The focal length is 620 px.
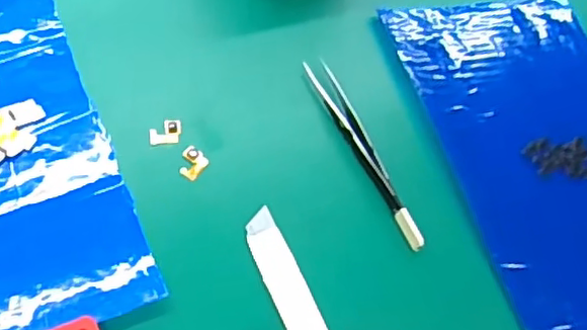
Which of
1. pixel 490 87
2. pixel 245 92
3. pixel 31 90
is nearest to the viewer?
pixel 31 90

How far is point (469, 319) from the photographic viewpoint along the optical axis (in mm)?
352

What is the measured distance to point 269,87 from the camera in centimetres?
39.1

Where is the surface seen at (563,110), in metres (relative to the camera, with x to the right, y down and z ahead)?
(0.162, -0.035, 0.424)

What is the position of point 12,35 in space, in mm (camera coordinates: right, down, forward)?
(-174, -80, 359)

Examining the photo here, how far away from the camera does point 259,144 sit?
0.363 m

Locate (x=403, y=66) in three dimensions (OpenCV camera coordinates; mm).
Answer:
(67, -63, 412)

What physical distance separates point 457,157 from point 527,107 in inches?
2.66

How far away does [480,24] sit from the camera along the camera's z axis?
45.5 cm

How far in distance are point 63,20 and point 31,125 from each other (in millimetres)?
82

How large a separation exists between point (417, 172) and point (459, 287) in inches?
2.62

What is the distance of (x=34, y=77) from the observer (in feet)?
1.152

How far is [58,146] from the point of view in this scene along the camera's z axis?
33.2 cm

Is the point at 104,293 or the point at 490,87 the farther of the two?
the point at 490,87

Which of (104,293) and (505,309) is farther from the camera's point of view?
(505,309)

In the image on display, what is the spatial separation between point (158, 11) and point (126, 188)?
0.435 ft

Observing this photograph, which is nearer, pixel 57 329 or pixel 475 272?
pixel 57 329

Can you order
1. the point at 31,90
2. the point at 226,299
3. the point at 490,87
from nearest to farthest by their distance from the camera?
the point at 226,299 → the point at 31,90 → the point at 490,87

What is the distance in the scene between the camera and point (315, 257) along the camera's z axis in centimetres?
33.6

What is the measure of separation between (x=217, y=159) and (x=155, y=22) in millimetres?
108

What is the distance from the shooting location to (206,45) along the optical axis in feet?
1.299

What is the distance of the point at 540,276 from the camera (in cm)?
36.7

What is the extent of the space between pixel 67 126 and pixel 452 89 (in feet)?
0.794
